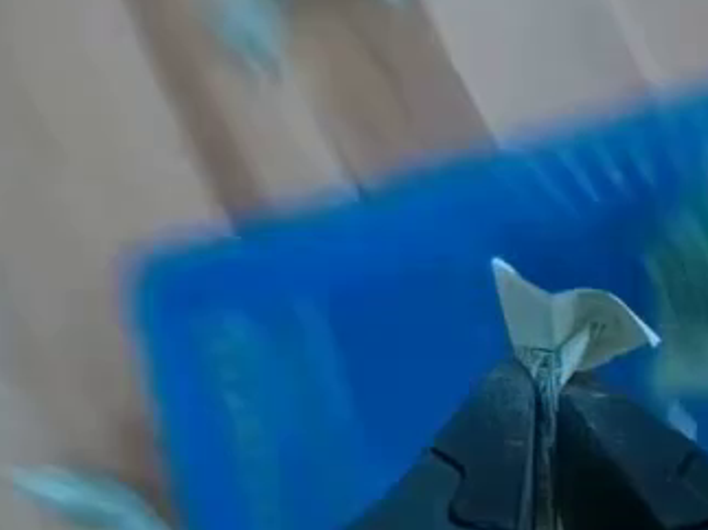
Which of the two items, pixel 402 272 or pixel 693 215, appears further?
pixel 402 272

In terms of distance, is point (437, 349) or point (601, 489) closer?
point (601, 489)

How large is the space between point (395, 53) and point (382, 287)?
0.216ft

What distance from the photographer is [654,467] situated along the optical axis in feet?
0.22

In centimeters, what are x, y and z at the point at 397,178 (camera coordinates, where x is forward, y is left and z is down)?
(20.2, -1.3, -2.4)

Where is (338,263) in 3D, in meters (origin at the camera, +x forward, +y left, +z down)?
(0.196, 0.003, 0.000)

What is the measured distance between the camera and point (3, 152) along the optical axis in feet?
0.86

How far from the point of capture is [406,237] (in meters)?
0.19

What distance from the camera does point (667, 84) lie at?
6.69 inches

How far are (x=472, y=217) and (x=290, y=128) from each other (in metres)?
0.07

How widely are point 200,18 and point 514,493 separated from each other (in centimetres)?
19.8

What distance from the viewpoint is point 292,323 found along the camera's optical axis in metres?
0.20

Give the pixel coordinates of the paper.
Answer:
(577, 320)

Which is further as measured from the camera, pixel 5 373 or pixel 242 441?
pixel 5 373

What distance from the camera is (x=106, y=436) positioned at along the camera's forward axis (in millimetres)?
251

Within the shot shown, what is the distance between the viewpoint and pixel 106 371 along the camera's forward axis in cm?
24.9

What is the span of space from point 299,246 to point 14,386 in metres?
0.13

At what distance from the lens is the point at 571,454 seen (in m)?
0.09
